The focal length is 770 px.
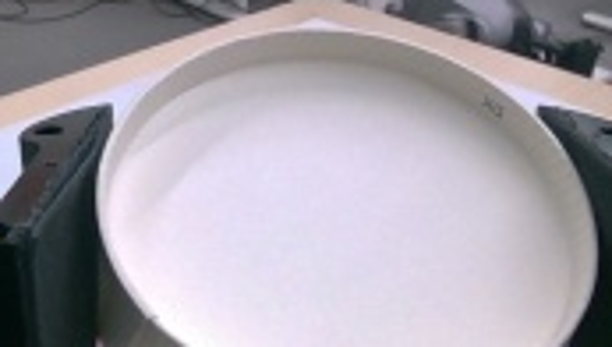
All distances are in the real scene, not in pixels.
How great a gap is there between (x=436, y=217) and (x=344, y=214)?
0.40 inches

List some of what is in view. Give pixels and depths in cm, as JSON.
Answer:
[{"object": "paper cup", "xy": [337, 316], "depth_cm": 7.5}]

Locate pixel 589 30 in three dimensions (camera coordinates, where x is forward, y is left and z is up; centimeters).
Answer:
(269.7, -96.8, 49.5)

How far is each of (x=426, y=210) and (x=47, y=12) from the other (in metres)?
2.542

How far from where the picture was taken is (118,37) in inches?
90.14

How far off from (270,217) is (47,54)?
2.204 metres

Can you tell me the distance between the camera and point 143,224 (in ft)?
0.264

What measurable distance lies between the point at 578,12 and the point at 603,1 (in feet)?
0.748

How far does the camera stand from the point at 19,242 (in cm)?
6.8

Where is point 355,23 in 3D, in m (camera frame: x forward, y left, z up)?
(0.745, -0.047, 0.146)

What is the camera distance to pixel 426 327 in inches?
2.99

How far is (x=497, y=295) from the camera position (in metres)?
0.080

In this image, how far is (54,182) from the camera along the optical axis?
7.8 centimetres

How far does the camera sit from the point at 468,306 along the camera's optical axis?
78 millimetres

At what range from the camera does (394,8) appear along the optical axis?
8.139ft
